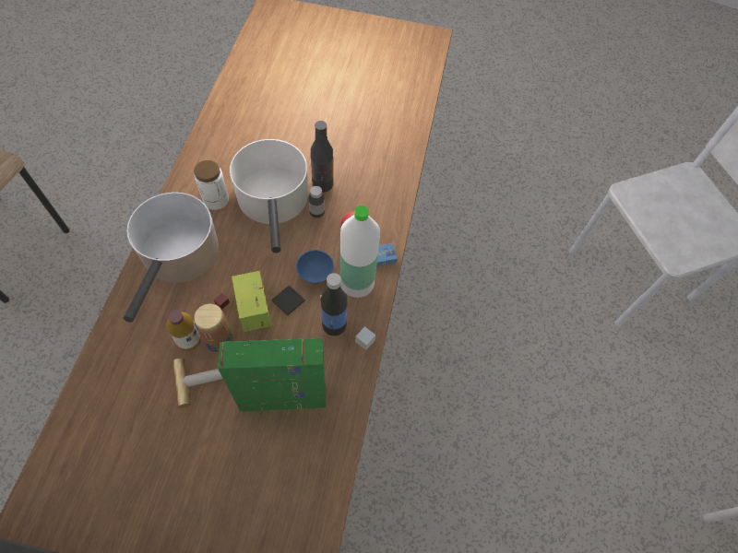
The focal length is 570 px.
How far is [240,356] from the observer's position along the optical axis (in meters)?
1.065

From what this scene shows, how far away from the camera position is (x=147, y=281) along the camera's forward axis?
1.303 meters

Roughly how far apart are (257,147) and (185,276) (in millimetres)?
402

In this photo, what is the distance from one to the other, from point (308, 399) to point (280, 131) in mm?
849

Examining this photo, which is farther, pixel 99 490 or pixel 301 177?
pixel 301 177

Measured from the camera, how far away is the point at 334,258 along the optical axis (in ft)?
4.932

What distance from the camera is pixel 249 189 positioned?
159.4 centimetres

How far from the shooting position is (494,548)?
78.45 inches

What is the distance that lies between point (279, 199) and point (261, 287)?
0.788 feet

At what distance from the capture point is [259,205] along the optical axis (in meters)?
1.474

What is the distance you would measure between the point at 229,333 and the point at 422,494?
111.1 cm

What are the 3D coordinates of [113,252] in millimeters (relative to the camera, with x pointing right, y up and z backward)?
(-1112, 106, -2495)

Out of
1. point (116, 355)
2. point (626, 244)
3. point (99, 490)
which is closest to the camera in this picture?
point (99, 490)

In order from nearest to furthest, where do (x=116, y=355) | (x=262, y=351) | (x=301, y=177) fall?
(x=262, y=351), (x=116, y=355), (x=301, y=177)

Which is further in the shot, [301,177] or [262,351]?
[301,177]

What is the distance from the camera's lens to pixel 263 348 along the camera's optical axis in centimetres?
107.4

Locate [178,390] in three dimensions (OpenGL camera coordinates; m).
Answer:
(-0.427, -0.255, -1.287)

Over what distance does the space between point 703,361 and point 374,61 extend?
1.797 meters

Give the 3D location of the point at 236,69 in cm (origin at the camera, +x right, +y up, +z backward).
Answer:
(-42.1, 65.9, -182.7)

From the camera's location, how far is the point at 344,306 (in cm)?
128.2

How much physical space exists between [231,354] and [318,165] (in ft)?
2.079

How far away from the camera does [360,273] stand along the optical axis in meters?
1.342
